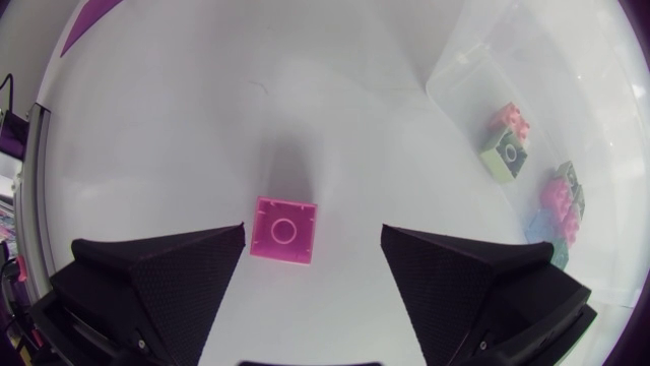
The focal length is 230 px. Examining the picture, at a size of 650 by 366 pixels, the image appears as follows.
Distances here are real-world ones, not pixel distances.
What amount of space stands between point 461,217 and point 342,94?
0.123 m

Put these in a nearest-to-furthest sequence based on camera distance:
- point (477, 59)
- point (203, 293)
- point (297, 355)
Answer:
point (203, 293) → point (297, 355) → point (477, 59)

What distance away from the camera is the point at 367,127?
5.98 inches

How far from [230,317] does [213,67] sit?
0.186 metres

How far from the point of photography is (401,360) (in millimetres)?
113

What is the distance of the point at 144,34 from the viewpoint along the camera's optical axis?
177 millimetres

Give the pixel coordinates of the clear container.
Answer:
(462, 75)

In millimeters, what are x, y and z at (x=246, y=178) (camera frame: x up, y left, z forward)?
(-4, 44, 142)

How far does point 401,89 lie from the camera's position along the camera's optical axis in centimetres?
16.0

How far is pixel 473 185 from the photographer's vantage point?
14.4 centimetres

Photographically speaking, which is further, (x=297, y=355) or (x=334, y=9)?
(x=334, y=9)

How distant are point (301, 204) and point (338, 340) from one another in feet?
0.305

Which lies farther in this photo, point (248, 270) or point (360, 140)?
point (360, 140)

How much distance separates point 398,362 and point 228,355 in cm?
11.9

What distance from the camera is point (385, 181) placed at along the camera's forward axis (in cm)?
14.4

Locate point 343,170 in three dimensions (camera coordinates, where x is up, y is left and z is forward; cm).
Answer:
(0.1, -1.8, 14.5)

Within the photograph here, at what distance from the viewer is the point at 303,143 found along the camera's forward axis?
14.8 cm

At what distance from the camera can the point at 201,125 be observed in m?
0.150
